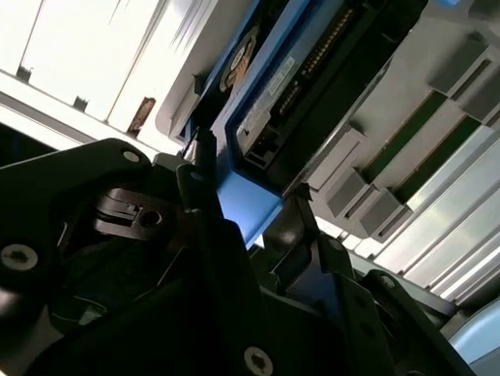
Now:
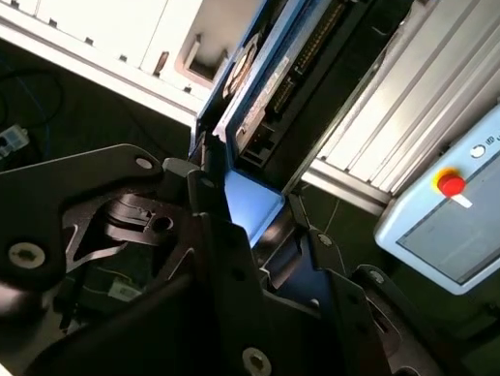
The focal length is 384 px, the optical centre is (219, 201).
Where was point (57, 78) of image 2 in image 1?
hidden
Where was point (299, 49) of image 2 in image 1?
moved
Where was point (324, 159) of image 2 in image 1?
[372, 259]
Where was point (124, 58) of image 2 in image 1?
[81, 104]
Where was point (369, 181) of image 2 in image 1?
[429, 288]
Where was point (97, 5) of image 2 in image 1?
[36, 19]
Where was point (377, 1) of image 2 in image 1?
moved
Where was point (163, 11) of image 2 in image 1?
[149, 36]
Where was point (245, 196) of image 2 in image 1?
moved
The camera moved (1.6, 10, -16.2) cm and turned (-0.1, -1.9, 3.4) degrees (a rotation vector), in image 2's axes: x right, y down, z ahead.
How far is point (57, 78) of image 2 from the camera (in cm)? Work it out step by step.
In image 1: hidden, so can't triangulate
Depth ≈ 123.2 cm
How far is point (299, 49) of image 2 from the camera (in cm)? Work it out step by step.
In image 1: it moved, so can't triangulate
Depth ≈ 12.3 cm
